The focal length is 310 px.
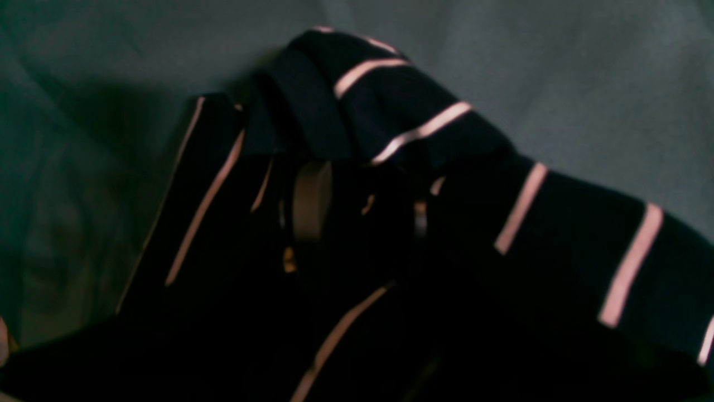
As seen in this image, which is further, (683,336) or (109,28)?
(109,28)

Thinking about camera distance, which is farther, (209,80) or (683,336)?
(209,80)

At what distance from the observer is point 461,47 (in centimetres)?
11.9

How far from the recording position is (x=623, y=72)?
0.106 metres

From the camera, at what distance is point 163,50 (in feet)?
0.507

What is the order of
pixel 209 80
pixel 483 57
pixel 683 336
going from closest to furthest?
pixel 683 336 → pixel 483 57 → pixel 209 80

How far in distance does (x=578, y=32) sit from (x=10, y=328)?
338 millimetres

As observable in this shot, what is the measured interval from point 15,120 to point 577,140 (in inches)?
11.99

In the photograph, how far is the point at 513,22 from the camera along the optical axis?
115 mm

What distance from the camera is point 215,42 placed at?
146 millimetres

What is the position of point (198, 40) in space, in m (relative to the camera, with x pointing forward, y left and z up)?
(0.149, 0.078, 0.079)

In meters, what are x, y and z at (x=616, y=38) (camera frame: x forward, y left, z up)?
(0.107, -0.091, 0.057)

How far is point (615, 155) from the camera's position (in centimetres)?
10.6

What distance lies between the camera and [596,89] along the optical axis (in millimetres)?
108

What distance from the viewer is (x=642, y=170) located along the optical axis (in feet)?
0.341

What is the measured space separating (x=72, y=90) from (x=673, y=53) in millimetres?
280
